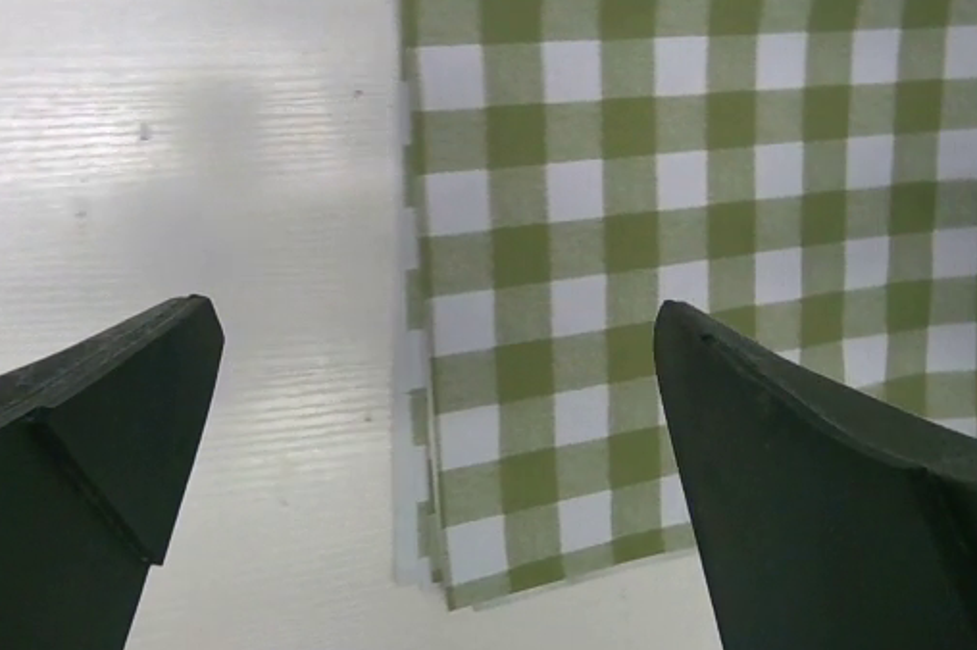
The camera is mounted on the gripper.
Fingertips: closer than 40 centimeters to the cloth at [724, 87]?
yes
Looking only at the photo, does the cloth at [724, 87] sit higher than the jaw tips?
yes
